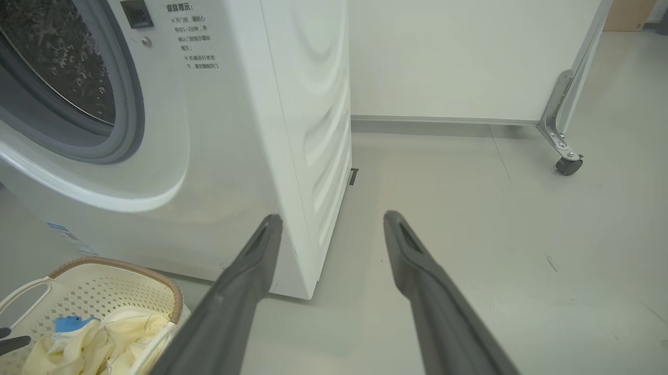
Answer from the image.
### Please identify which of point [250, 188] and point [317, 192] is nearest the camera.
point [250, 188]

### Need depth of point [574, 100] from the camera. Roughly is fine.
about 77 cm

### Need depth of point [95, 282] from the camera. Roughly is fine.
about 46 cm

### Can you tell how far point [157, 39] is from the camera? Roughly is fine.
about 22 cm

